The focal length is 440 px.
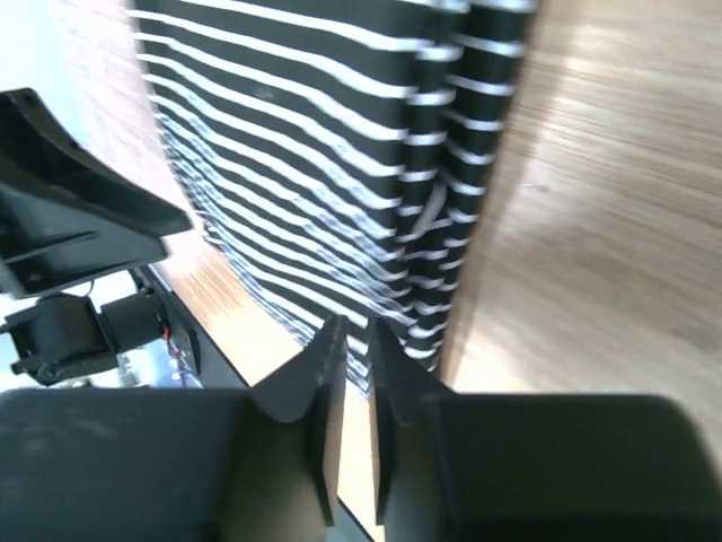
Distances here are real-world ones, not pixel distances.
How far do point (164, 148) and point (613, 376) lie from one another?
1.184 ft

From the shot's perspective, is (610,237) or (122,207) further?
(122,207)

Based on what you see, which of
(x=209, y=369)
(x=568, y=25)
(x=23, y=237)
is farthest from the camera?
(x=209, y=369)

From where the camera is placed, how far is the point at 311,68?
128 mm

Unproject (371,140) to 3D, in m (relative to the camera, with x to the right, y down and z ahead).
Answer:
(0.002, -0.035, 0.120)

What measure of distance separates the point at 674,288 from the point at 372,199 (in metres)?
0.079

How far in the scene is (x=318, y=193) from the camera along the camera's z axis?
15.3cm

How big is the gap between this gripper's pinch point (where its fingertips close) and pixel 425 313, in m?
0.026

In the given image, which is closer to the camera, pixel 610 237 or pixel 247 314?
pixel 610 237

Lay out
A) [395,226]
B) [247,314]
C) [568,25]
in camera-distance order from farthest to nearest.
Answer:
[247,314] → [395,226] → [568,25]

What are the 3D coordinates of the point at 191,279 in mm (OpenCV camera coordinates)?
(-166, 9, 427)

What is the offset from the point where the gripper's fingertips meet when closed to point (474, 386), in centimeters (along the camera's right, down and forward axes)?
(4.5, 2.6, 1.9)

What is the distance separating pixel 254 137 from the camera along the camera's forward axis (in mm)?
171

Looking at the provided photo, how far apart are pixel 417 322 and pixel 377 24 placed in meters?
0.095

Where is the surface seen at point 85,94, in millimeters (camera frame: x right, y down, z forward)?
(-338, -214, 532)

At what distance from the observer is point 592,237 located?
4.52 inches

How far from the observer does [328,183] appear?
14.5cm

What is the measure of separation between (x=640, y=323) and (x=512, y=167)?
5.3cm

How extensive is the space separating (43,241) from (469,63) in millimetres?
236

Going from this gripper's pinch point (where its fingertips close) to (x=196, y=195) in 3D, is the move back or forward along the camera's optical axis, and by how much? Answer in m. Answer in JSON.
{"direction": "forward", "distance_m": 0.105}

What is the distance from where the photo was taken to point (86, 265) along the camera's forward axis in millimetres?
244

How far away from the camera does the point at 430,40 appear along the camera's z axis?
0.101 metres

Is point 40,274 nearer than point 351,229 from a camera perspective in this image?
No

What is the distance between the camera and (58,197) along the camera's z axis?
0.227 m

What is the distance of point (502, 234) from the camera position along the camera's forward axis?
0.136m

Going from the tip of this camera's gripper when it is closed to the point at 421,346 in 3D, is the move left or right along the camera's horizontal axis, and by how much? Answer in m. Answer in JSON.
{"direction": "right", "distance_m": 0.024}

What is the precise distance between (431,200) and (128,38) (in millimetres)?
341
